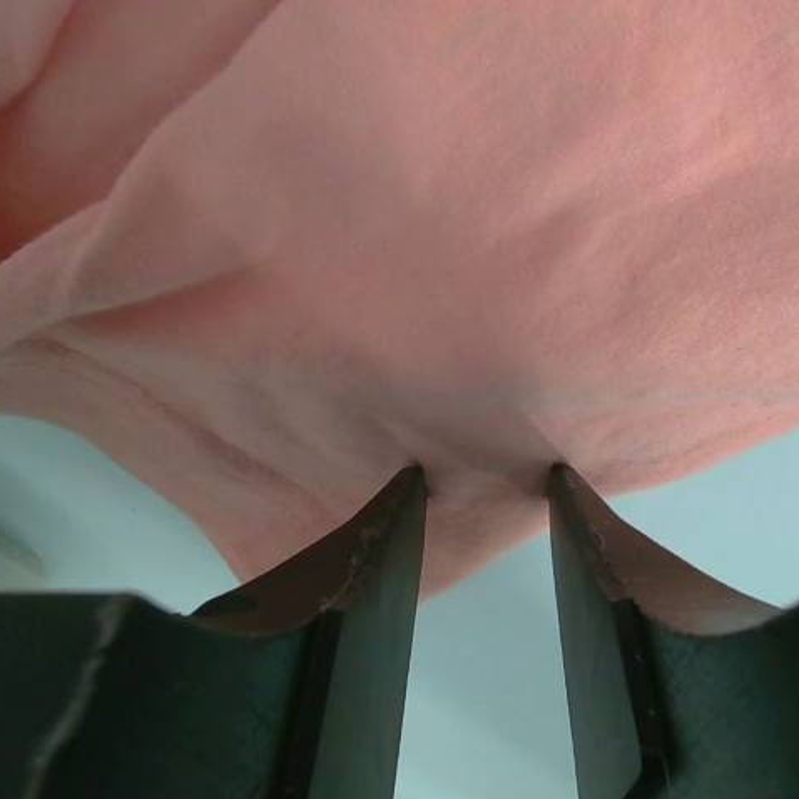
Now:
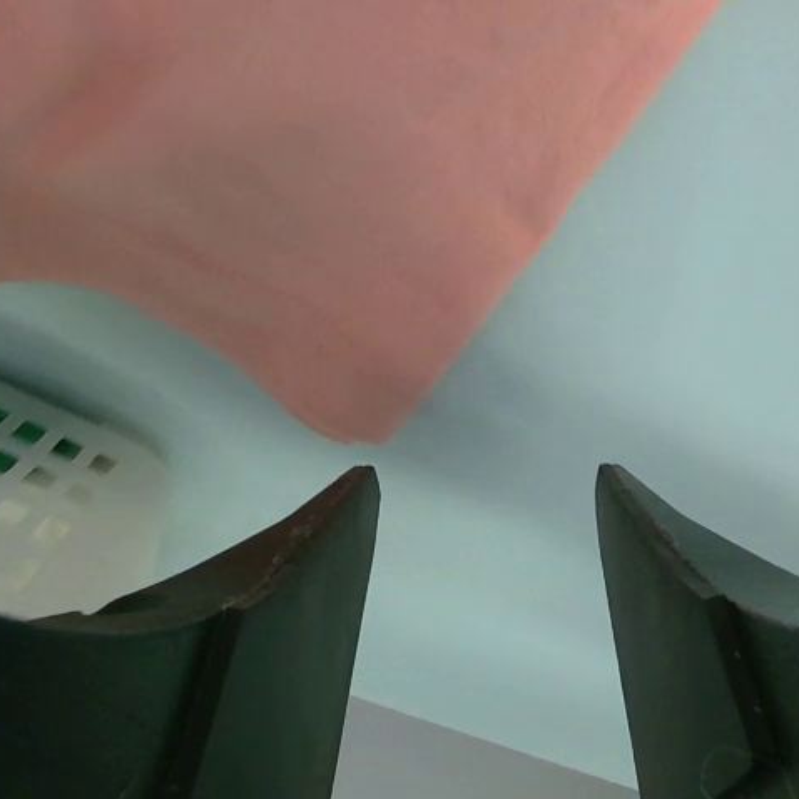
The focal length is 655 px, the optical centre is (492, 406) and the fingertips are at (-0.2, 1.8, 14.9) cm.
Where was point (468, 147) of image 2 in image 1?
[555, 435]
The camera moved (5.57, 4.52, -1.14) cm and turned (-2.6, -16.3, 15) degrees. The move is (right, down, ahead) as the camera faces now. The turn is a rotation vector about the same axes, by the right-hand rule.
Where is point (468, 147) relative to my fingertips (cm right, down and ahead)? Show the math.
In image 1: (555, 435)
Lens distortion: small
Without the rotation = (555, 435) rotated by (2.6, 16.3, -15) degrees = (754, 362)
Shift in x = 754 - 468 = 286 px
Pixels from centre = 754 - 492 = 262 px
Depth = (focal length * move right - pixels from centre * move ahead) / shift = (655 * 5.57 - 262 * (-1.14)) / 286 = (3648.35 - (-298.68)) / 286 = 3947.03 / 286 = 13.8 cm
Right of the camera = (x - centre x) * depth / focal length = (468 - 492) * 13.8 / 655 = -0.5 cm
Down from the camera = (y - centre y) * depth / focal length = (147 - 406) * 13.8 / 655 = -5.5 cm
From the fingertips = (right, down, depth) - fingertips = (-0.5, -5.5, 13.8) - (-0.2, 1.8, 14.9) = (-0.3, -7.3, -1.1) cm
Between the fingers? no
